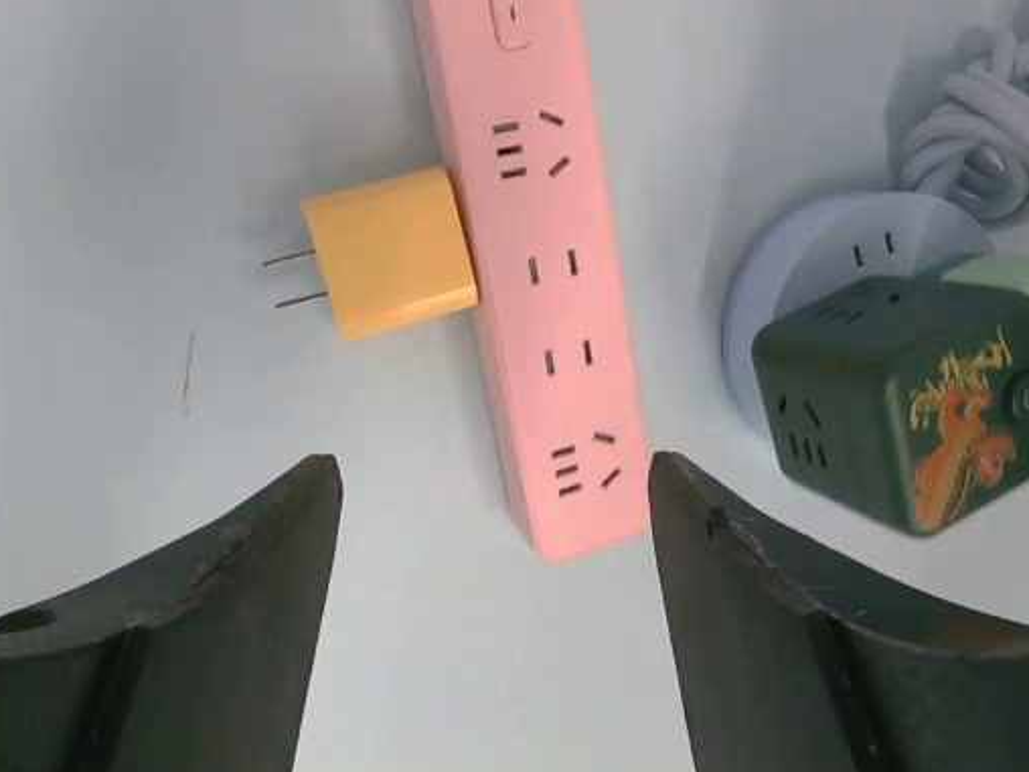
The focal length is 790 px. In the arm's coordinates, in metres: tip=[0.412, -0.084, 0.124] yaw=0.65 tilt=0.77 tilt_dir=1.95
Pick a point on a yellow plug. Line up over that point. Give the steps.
Yellow plug: at (387, 240)
Going straight down, the gripper lands at: (409, 384)
Gap right in the image ≈ -0.009 m
Gap up in the image ≈ 0.046 m
Image right, in the arm's axes = (cos(yaw), sin(yaw)) = (cos(0.65), sin(0.65)) = (0.796, 0.605)
Image up, in the arm's axes = (-sin(yaw), cos(yaw)) = (-0.605, 0.796)
Move = gap right × image right + gap up × image up = -0.009 × (0.796, 0.605) + 0.046 × (-0.605, 0.796) = (-0.035, 0.031) m
Target = tip + move = (0.412, -0.084) + (-0.035, 0.031) = (0.377, -0.053) m
Distance to move = √((-0.035)² + 0.031²) = 0.047 m
Lined up before moving (within 0.02 m)? 0.047 ≥ 0.02, so no
